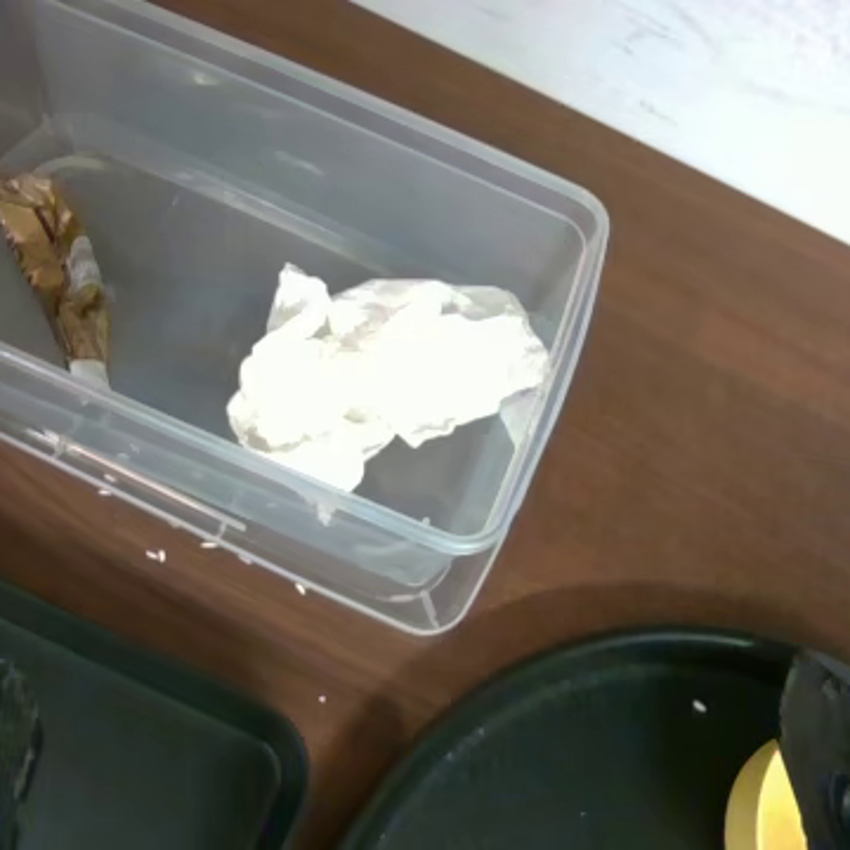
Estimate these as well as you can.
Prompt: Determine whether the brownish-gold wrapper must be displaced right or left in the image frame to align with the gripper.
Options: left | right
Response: right

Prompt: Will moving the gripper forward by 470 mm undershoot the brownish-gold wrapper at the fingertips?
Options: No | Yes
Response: No

